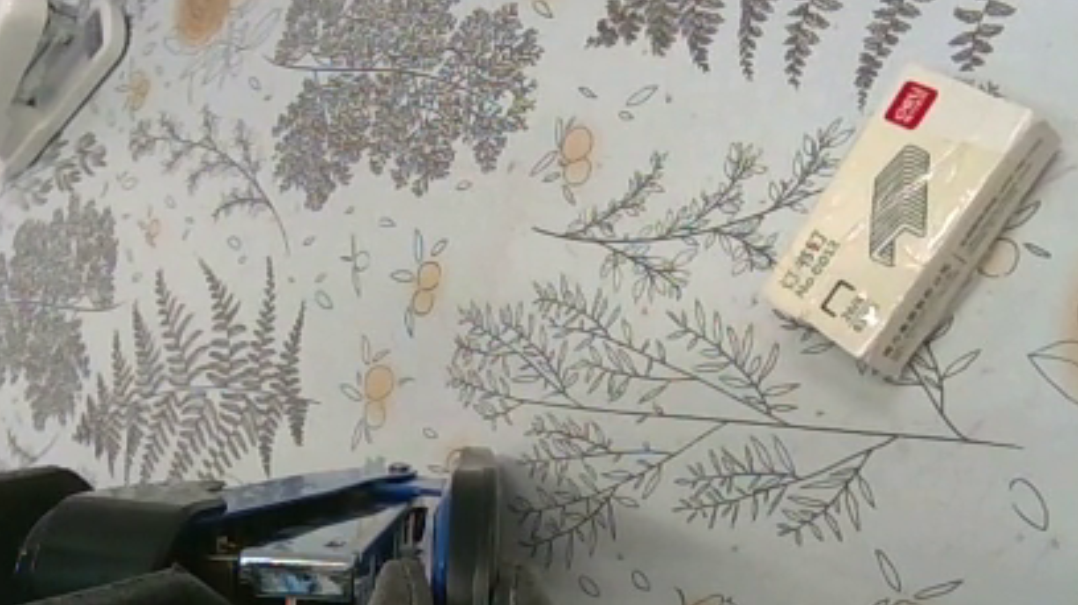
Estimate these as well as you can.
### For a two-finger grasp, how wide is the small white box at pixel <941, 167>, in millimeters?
32 mm.

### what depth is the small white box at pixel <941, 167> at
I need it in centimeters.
19.5 cm.

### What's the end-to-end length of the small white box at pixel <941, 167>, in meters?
0.053 m.

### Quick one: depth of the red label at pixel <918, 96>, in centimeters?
20.1 cm.

